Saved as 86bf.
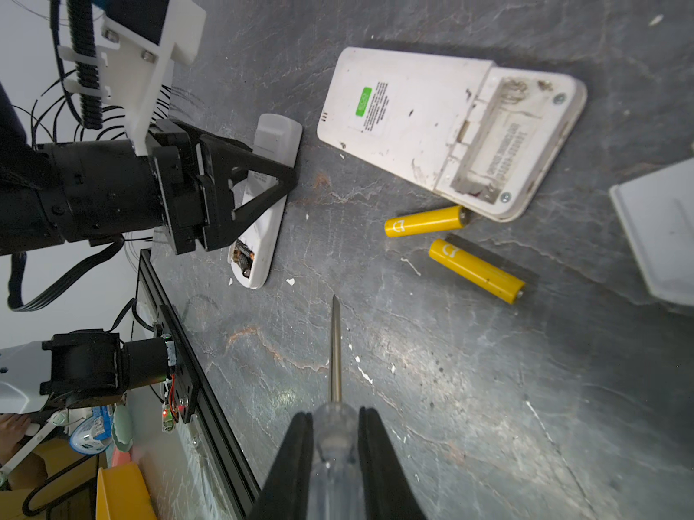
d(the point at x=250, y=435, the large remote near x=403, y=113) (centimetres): 29.9
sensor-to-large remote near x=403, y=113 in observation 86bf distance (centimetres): 15.2
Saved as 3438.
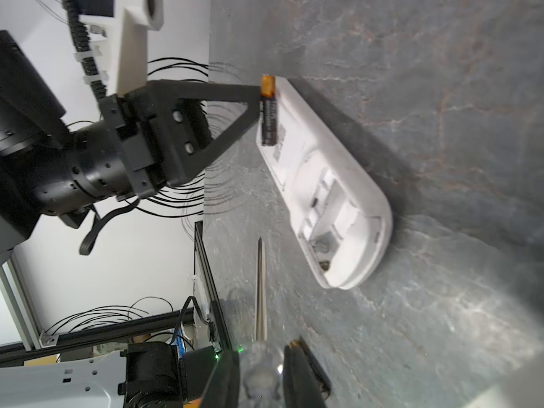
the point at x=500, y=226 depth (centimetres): 9.3
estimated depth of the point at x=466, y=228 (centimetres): 10.2
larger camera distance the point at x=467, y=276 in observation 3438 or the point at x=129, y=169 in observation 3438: point at x=129, y=169 in observation 3438
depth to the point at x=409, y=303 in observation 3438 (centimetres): 12.6
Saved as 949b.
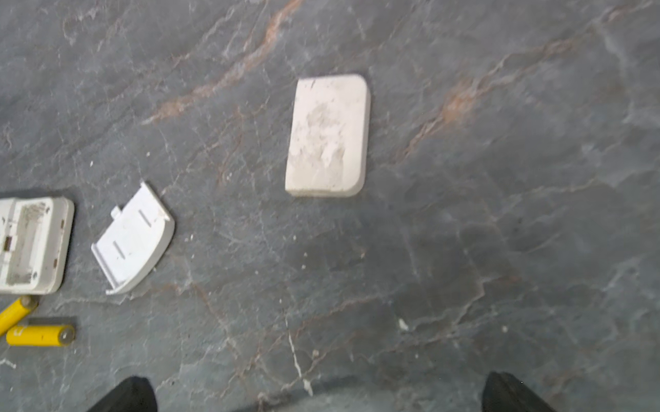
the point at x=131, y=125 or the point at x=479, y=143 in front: point at x=479, y=143
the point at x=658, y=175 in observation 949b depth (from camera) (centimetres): 13.0
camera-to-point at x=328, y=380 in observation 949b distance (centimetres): 14.9
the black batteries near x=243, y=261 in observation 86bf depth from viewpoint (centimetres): 27.0
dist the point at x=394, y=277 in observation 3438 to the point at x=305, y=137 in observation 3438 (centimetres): 8.4
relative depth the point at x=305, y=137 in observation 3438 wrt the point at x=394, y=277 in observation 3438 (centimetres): 3.1
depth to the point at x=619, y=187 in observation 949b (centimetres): 13.2
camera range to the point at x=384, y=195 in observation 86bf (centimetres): 18.1
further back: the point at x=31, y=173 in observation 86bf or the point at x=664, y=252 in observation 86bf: point at x=31, y=173 in observation 86bf
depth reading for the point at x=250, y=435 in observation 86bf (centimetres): 28.7
